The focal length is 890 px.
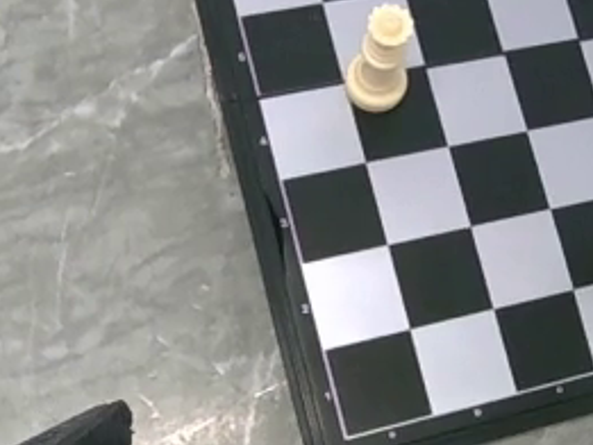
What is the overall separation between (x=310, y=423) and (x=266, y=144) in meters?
0.11

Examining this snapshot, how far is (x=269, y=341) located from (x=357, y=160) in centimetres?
8.3

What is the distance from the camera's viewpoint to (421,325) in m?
0.35

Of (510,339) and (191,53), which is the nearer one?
(510,339)

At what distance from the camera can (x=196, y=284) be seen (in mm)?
373

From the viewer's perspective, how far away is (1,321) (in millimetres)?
366

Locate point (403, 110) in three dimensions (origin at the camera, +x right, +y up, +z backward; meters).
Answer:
(0.045, 0.046, -0.376)

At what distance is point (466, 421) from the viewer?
1.121 feet

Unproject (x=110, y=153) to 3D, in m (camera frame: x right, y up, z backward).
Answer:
(-0.076, 0.027, -0.387)

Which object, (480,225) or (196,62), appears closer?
(480,225)

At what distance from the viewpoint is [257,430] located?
35.7 cm

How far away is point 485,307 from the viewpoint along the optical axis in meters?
0.35

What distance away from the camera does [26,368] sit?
36.1cm

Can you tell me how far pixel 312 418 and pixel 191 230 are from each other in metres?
0.10

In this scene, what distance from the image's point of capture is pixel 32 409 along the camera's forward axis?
0.36m

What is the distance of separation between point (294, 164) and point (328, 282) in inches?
1.98

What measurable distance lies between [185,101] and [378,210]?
0.10 m

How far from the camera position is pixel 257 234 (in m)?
0.36

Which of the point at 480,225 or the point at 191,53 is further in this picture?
the point at 191,53

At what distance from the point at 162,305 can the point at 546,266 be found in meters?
0.16

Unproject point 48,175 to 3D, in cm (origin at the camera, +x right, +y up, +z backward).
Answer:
(-10.0, 1.8, -38.4)
